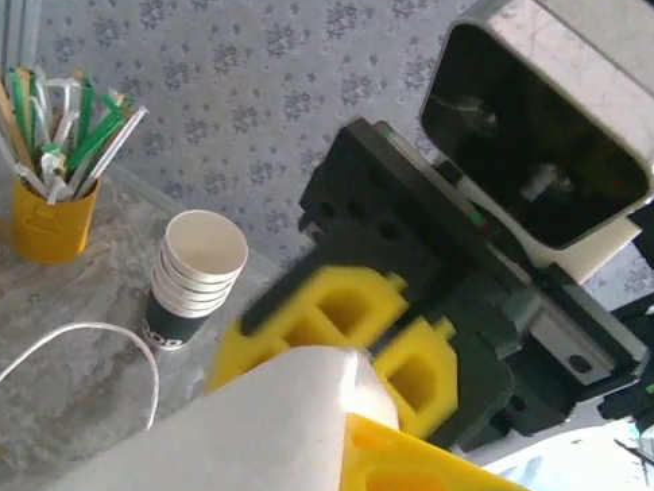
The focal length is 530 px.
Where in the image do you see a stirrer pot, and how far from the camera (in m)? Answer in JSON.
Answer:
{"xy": [53, 212], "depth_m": 0.583}

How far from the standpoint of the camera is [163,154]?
2.760ft

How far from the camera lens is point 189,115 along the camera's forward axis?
787 mm

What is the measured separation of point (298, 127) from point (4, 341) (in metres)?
0.450

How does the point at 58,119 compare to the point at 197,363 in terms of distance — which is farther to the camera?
the point at 197,363

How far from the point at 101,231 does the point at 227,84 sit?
0.878 feet

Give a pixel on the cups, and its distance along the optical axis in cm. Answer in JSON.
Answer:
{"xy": [193, 279], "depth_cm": 53.5}

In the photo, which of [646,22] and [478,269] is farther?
[478,269]

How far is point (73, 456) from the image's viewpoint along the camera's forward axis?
52.7 cm

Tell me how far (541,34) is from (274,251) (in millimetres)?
813

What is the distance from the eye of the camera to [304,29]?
0.664m

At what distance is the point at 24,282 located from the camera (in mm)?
620

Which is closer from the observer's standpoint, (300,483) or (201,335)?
(300,483)

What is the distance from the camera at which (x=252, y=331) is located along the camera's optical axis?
0.121 metres

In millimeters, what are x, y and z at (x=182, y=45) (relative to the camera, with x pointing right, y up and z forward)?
(-199, 277, 725)

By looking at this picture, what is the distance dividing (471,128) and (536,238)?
0.105 ft

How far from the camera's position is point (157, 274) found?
0.563m

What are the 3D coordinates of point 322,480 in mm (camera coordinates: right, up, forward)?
(-1, -28, 62)

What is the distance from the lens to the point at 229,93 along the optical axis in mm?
746
